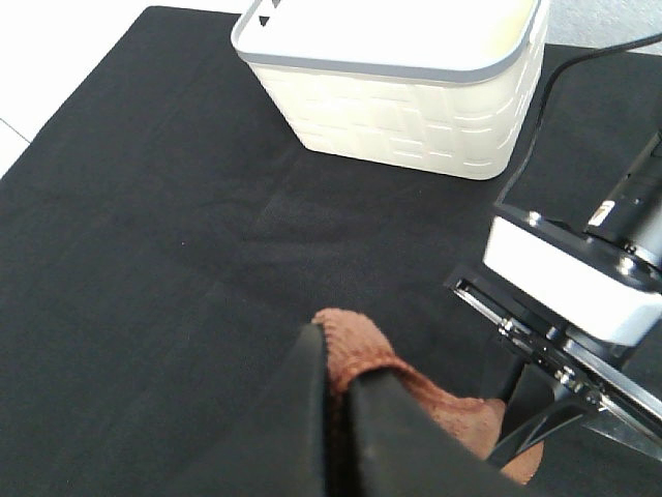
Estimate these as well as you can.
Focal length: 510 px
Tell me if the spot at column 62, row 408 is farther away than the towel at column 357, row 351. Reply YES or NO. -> YES
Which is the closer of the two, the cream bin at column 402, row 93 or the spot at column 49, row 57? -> the cream bin at column 402, row 93
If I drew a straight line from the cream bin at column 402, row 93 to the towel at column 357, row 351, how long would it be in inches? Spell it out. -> eighteen inches
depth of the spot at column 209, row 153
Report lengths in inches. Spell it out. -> thirty-three inches
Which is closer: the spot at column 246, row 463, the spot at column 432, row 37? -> the spot at column 246, row 463
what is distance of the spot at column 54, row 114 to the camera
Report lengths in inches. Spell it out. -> forty-one inches
